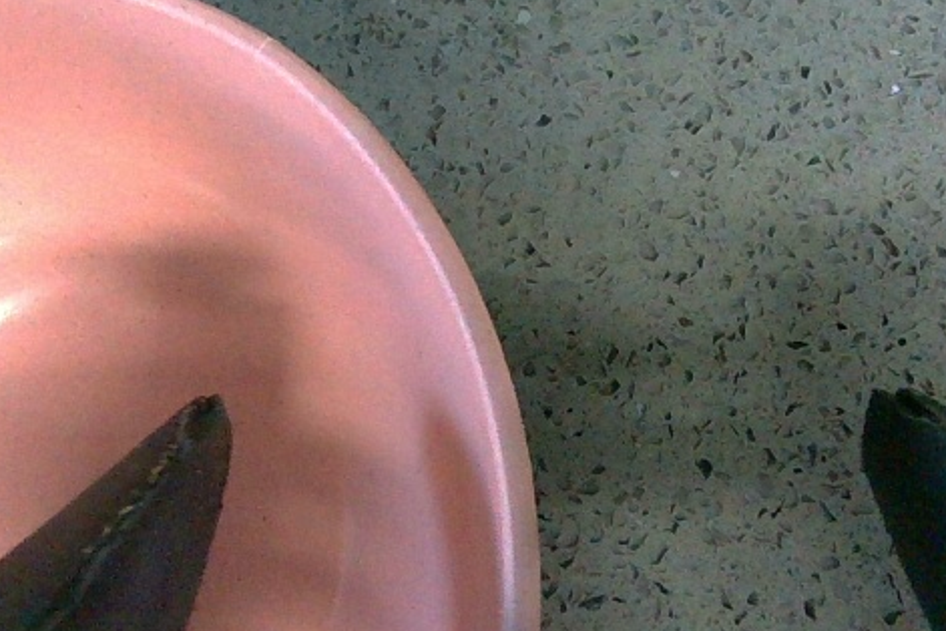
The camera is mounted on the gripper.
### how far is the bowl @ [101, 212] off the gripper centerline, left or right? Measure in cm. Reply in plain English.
To be in line with the bowl @ [101, 212], the fingertips should slide 6.6 cm to the left.

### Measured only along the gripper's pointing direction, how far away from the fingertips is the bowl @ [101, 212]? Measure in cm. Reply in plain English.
Measured along the approach axis, the fingertips are short of the bowl @ [101, 212] by 3.8 cm.

